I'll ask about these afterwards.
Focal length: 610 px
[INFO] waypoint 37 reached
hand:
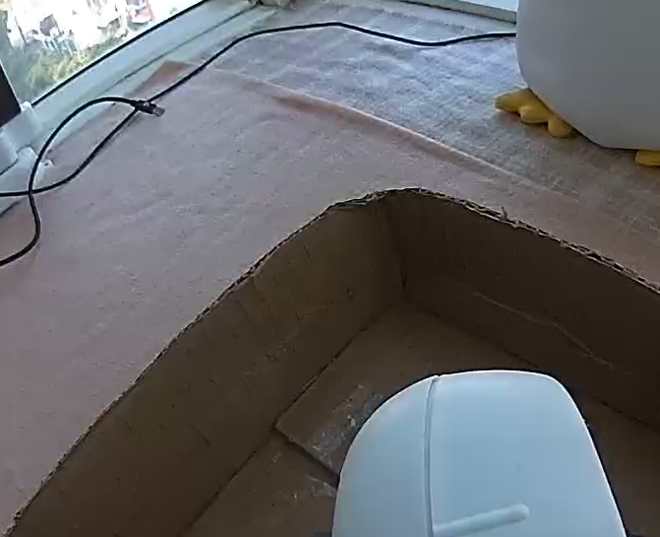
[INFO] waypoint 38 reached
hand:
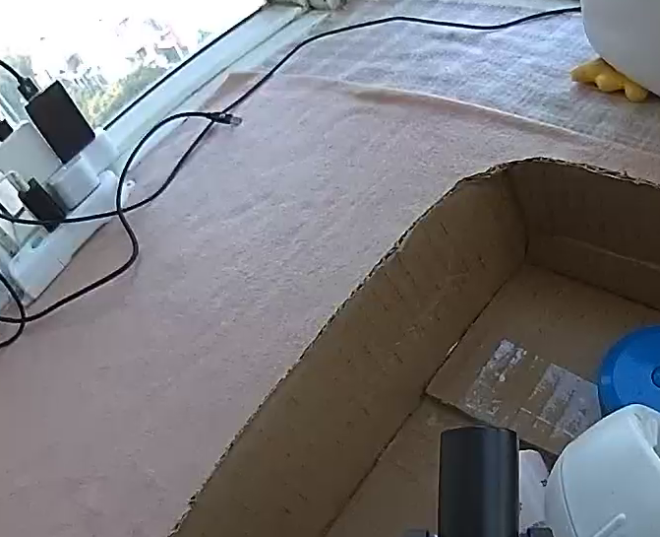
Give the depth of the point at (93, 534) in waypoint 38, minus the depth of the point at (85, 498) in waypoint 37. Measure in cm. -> 10.1 centimeters
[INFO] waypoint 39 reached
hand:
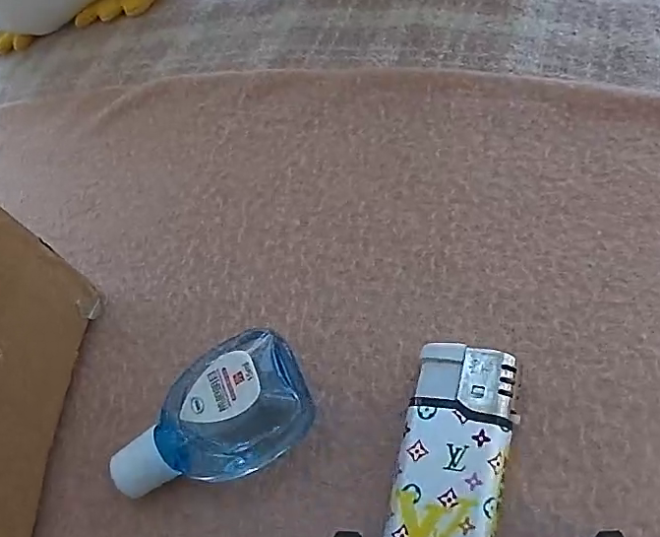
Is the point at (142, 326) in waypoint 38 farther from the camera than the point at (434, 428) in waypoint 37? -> yes
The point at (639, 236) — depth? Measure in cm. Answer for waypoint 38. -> around 20.9 centimeters
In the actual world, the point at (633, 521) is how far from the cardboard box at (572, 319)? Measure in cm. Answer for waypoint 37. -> around 7.2 centimeters
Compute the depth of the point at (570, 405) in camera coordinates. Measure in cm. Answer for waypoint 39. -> around 12.3 centimeters
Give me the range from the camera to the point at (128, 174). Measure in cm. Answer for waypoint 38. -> around 53.7 centimeters
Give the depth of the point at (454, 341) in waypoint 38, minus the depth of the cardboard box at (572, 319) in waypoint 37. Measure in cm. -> 5.5 centimeters
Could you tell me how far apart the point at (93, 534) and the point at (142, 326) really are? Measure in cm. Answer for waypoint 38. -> around 13.4 centimeters
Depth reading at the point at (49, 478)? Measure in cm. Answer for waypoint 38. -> around 32.7 centimeters
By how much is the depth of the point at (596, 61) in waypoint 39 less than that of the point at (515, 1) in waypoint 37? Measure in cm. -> 28.1 centimeters
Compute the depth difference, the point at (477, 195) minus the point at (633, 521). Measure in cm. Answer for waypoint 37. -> around 14.2 centimeters
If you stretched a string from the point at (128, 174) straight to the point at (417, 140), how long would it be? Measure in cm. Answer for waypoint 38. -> around 28.7 centimeters
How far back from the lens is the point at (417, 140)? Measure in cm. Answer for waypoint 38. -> around 38.0 centimeters
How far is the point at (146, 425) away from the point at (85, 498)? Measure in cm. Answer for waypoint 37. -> around 3.3 centimeters
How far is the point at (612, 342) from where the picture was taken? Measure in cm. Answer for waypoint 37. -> around 18.4 centimeters
